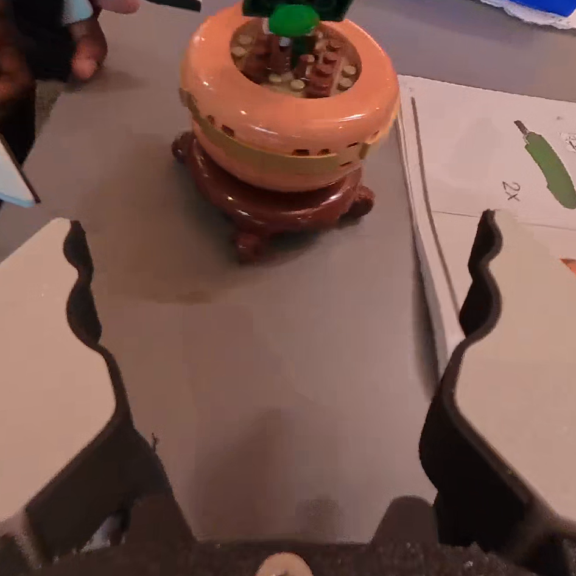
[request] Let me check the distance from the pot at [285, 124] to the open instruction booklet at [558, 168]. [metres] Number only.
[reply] 0.193
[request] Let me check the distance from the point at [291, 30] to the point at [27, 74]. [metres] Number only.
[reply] 0.174
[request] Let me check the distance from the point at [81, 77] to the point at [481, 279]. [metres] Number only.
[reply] 0.222
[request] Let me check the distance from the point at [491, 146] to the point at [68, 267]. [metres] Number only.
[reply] 0.246
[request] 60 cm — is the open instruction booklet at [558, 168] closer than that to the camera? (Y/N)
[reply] Y
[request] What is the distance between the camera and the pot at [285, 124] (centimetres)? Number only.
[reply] 15.3
